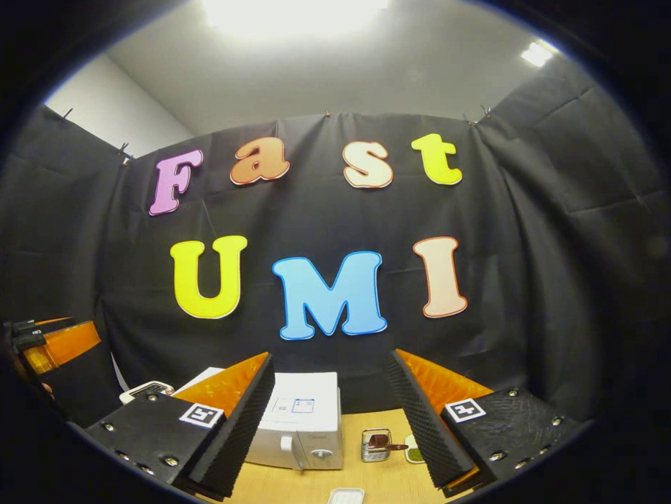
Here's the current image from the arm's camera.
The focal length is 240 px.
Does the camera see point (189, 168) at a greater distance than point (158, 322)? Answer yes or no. Yes.
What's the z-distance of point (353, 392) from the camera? 661 mm.
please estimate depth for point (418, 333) 705 mm.
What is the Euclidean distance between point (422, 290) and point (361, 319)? 235 mm.
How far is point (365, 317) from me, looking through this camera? 722 mm.
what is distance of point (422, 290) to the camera 733 mm.
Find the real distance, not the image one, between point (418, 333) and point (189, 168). 1129 mm.
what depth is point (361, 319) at 721 mm.
